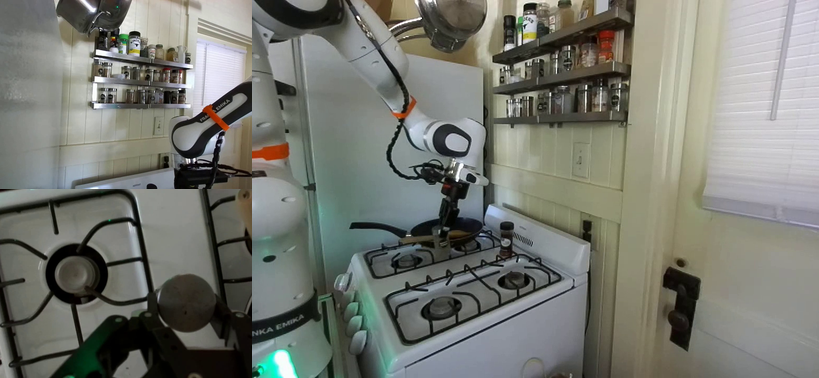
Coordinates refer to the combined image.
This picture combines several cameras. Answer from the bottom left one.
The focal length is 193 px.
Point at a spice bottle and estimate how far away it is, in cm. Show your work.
Pixel: (186, 302)
Edge pixels: (171, 277), (201, 328)
Apparent size = √((201 - 171)² + (328 - 277)²) = 59 px
Physical size ≈ 4.3 cm
Depth = focal length · physical size / apparent size = 193 · 4.3 / 59 = 14.1 cm
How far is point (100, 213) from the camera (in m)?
0.31
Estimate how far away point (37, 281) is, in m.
0.32
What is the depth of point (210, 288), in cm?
14.3
